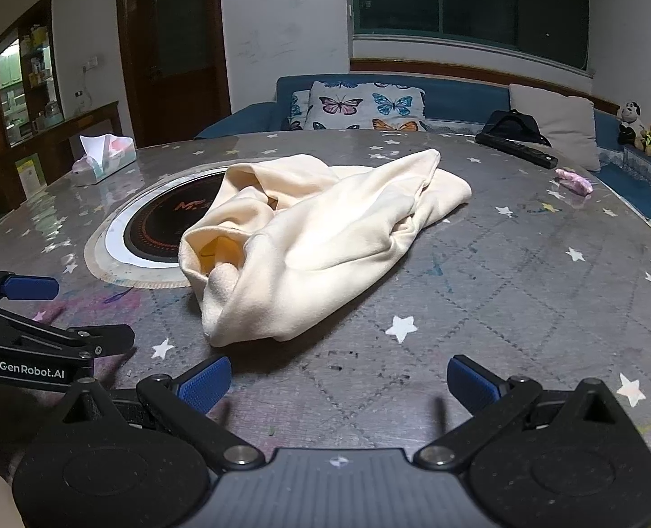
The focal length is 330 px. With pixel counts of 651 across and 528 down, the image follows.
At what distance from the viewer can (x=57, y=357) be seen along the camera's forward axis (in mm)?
108

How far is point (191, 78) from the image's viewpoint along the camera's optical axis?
6.585 ft

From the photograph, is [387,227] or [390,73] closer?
[387,227]

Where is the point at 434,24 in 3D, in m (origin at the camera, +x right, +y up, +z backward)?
(0.825, 1.892, -2.028)

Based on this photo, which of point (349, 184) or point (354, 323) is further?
point (349, 184)

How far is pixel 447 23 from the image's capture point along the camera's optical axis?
2001mm

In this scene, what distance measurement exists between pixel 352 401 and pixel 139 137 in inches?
107.46

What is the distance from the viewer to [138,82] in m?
1.96

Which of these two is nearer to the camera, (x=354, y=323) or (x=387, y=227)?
(x=354, y=323)

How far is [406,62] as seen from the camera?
1.88 metres

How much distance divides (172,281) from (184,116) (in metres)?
2.42

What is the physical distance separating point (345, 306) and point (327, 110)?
150.7 centimetres

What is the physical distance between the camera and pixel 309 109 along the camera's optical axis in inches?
62.73

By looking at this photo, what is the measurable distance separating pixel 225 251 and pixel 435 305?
146 millimetres

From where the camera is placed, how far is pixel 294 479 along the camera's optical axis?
4.9 centimetres

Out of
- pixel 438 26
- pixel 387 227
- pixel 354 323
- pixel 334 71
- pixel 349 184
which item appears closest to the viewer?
pixel 354 323

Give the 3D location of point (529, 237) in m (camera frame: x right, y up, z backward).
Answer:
(0.198, 0.028, -0.281)

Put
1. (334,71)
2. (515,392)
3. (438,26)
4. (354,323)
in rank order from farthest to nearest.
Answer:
(438,26)
(334,71)
(354,323)
(515,392)

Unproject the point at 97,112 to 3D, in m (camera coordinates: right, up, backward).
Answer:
(-1.670, 1.116, -1.834)

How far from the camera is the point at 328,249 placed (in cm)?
21.5

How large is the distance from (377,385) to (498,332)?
8.8 centimetres

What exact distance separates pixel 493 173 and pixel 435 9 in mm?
2496

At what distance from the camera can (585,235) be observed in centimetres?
28.1
